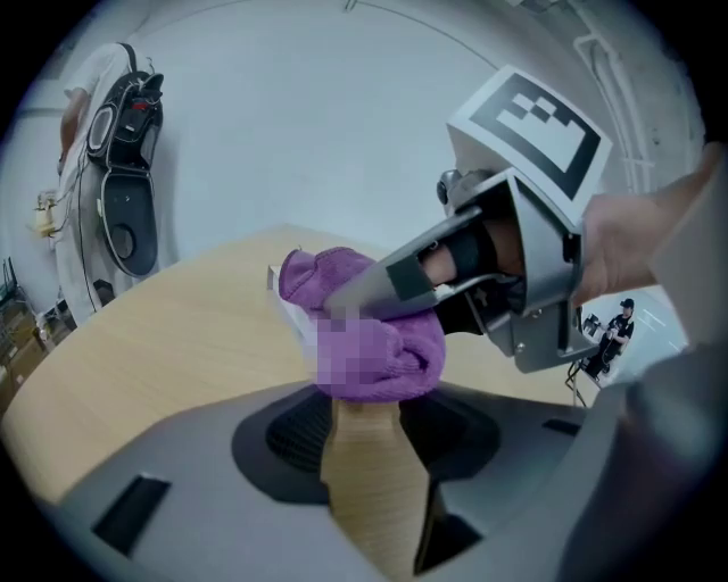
The estimated depth of the spot at pixel (x=267, y=192) from the camera is 0.668 m.
The spot at pixel (x=262, y=250) lies at roughly 0.338 m from the camera.
For the spot at pixel (x=383, y=289) versus the spot at pixel (x=263, y=281), the deeper object is the spot at pixel (x=263, y=281).
From the lens, the spot at pixel (x=309, y=173) is about 0.656 m away.
Seen from the camera, the spot at pixel (x=254, y=221) lies at a depth of 0.715 m.
In this image, the depth of the spot at pixel (x=415, y=275) is roughly 0.098 m.
